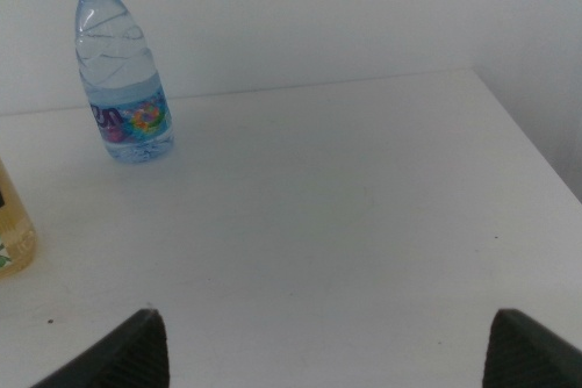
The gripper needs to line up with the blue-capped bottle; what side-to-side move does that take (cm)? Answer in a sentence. The lateral shift required before the jaws line up with the blue-capped bottle is 16 cm to the left.
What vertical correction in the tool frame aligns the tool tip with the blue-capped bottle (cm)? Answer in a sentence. In the gripper's frame, the blue-capped bottle sits relative to its pointing line, up or down, at 3 cm up.
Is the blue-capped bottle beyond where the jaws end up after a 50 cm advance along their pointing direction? no
